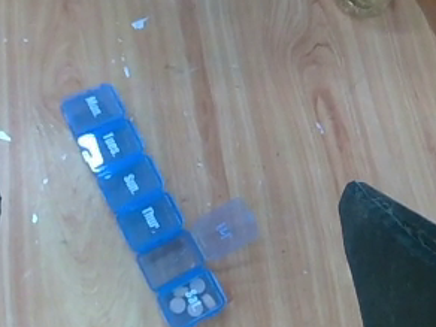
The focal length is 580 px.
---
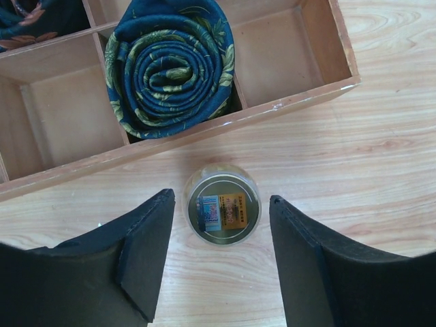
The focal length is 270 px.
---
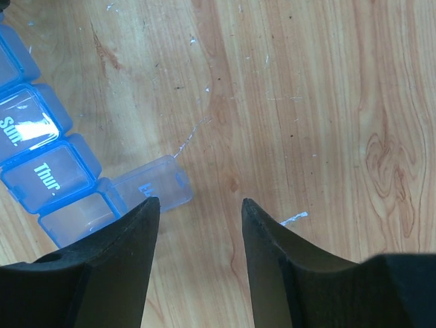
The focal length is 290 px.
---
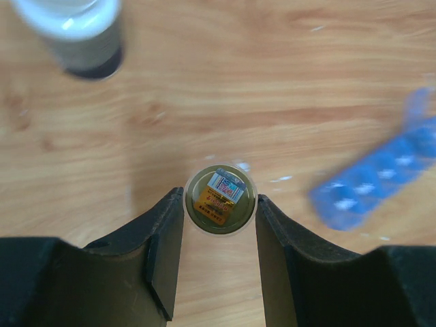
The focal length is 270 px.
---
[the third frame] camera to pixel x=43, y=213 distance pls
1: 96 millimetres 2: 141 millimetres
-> 2
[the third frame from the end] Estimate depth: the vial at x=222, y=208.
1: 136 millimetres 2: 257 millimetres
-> 1
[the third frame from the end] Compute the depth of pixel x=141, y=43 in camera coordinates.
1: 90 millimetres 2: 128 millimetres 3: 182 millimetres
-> 3
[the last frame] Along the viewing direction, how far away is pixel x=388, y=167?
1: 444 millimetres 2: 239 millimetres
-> 2
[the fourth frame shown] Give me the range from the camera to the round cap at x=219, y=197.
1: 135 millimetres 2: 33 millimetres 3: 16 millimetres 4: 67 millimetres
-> 1
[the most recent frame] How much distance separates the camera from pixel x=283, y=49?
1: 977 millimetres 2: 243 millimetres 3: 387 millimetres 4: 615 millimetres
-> 2
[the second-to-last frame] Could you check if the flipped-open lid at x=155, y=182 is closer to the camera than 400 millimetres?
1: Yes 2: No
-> 1
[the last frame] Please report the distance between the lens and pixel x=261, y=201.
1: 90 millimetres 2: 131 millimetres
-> 2
